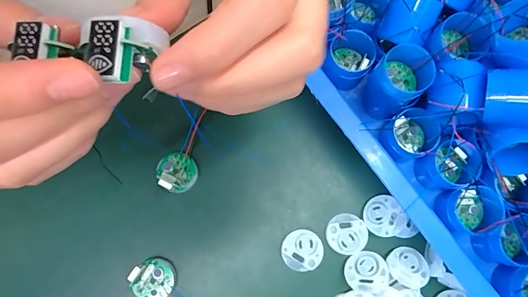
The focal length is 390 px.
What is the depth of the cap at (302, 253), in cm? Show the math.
Opposite edges: (280, 250), (324, 250)
Real size ≈ 2.8 cm
Size in pixels = 324 - 280 = 44 px
Distance from the camera = focal length × real size / size in pixels = 390 × 2.8 / 44 = 24.8 cm
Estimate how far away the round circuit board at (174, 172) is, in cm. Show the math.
Opposite edges: (155, 172), (198, 172)
Real size ≈ 2.8 cm
Size in pixels = 198 - 155 = 43 px
Distance from the camera = focal length × real size / size in pixels = 390 × 2.8 / 43 = 25.4 cm
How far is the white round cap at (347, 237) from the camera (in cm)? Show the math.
Opposite edges: (325, 234), (368, 234)
Real size ≈ 2.8 cm
Size in pixels = 368 - 325 = 43 px
Distance from the camera = focal length × real size / size in pixels = 390 × 2.8 / 43 = 25.4 cm
